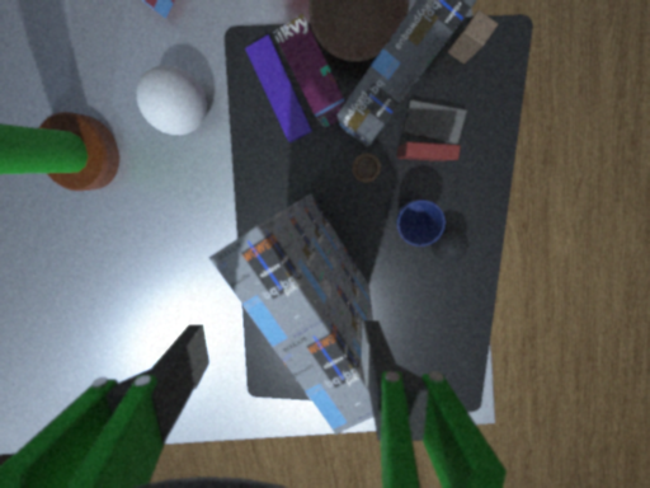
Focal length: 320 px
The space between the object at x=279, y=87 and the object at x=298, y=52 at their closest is 0.4 inches.
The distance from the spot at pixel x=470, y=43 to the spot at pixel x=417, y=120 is 3.0 inches.
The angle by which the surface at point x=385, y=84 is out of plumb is 90°.
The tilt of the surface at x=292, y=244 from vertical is 0°.
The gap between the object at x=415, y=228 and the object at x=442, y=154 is 1.6 inches.
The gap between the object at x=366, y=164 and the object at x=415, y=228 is 1.7 inches.
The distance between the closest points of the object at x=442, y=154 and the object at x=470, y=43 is 3.4 inches.
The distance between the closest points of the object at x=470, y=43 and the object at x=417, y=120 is 1.8 inches.
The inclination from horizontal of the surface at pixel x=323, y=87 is 0°.
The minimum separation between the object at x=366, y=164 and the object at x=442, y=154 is 0.8 inches.
